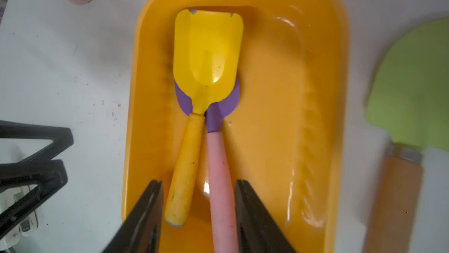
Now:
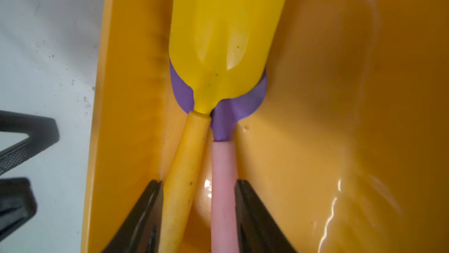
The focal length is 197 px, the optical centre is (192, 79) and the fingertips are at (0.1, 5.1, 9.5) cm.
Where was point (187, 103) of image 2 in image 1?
[188, 108]
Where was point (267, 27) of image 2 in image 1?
[233, 53]
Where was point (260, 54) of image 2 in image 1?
[232, 71]
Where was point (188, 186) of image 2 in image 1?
[192, 165]
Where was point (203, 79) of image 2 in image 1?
[197, 90]
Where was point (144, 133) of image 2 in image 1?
[159, 132]
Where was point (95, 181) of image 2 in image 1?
[128, 160]
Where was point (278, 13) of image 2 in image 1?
[238, 44]
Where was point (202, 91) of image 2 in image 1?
[198, 98]
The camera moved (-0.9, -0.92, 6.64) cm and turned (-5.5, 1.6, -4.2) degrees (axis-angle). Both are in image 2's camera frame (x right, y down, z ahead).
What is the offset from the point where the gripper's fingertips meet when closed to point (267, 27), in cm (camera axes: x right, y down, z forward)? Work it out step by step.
In image 1: (233, 53)
Lens distortion: small
Corrected for the turn = (233, 53) rotated by (5.5, -1.6, 4.2) degrees = (230, 37)
Shift in x = 230 - 267 = -37 px
Pixels from centre = 230 - 192 = 38 px
Depth = (focal length · move right - pixels from centre · move ahead) / shift = (197 · (-0.9) - 38 · 6.64) / (-37) = (-177.3 - 252.32) / (-37) = -429.62 / (-37) = 11.6 cm
Right of the camera ≈ 4.4 cm
Down from the camera ≈ -2.8 cm
Offset = (right, down, depth) - fingertips = (4.4, -2.8, 11.6) - (0.1, 5.1, 9.5) = (4.3, -7.9, 2.1) cm
Between the fingers? no
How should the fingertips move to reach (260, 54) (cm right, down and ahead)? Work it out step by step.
In image 1: (232, 71)
Lens distortion: small
Corrected for the turn = (232, 71) rotated by (5.5, -1.6, 4.2) degrees = (228, 55)
Shift in x = 228 - 260 = -32 px
Pixels from centre = 228 - 192 = 36 px
Depth = (focal length · move right - pixels from centre · move ahead) / shift = (197 · (-0.9) - 36 · 6.64) / (-32) = (-177.3 - 239.04) / (-32) = -416.34 / (-32) = 13.0 cm
Right of the camera ≈ 4.5 cm
Down from the camera ≈ -1.5 cm
Offset = (right, down, depth) - fingertips = (4.5, -1.5, 13.0) - (0.1, 5.1, 9.5) = (4.4, -6.6, 3.5) cm
Between the fingers? no
